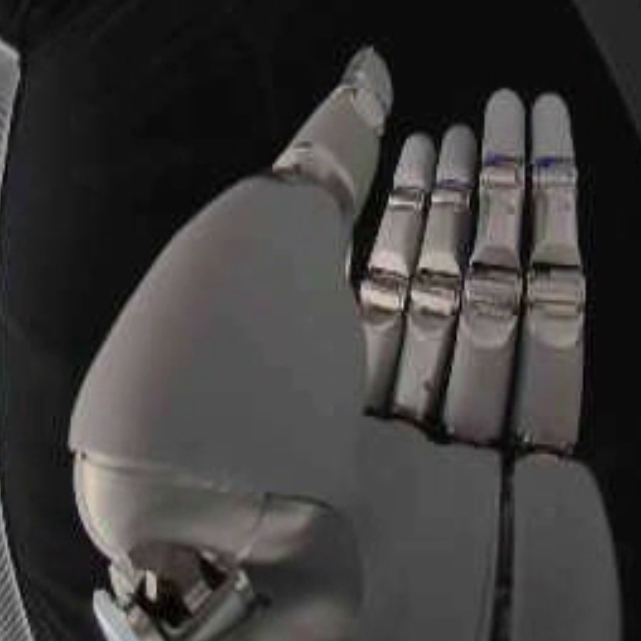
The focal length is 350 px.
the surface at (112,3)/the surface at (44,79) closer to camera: The surface at (112,3)
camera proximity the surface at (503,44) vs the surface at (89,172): The surface at (503,44)
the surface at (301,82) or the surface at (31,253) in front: The surface at (301,82)
